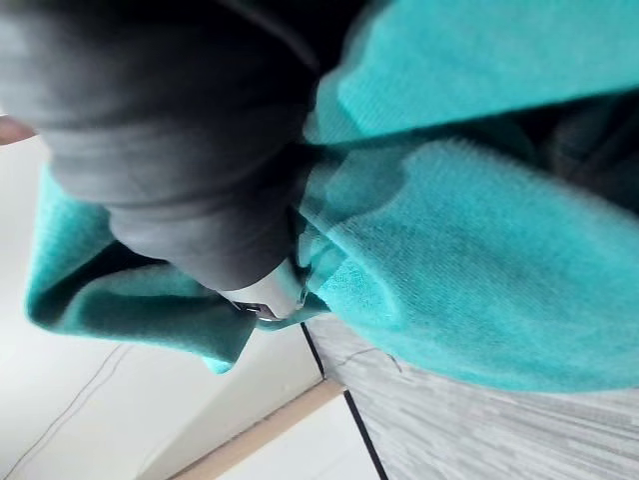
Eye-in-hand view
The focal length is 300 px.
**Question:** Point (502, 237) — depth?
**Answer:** Depth: 6.3 cm.

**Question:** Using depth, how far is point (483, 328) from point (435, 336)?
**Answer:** Close to 1.1 cm.

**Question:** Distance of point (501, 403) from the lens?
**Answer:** It's 94.6 cm away.

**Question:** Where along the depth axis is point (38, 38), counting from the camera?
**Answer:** It's roughly 4.8 cm from the lens.

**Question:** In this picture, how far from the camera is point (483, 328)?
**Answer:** It's roughly 7.0 cm from the lens.

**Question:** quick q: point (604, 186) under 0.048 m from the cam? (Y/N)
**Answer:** N

